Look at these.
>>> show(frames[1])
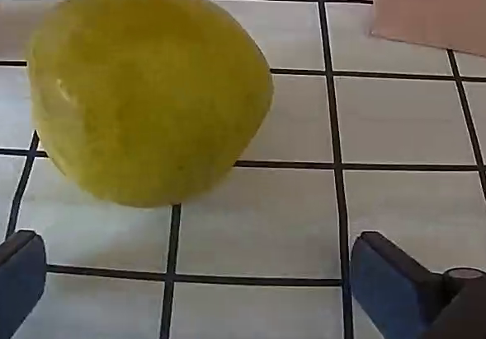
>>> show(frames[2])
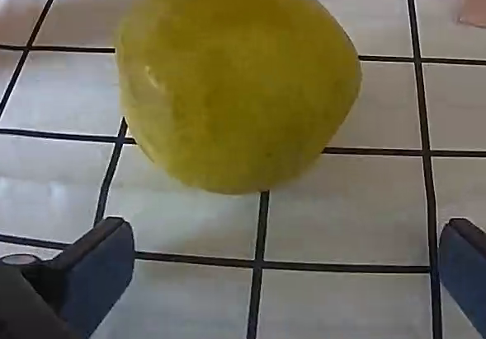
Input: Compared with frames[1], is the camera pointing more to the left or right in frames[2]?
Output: left
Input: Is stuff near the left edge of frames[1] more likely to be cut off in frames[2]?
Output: no
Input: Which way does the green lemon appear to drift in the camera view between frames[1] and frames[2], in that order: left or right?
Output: right
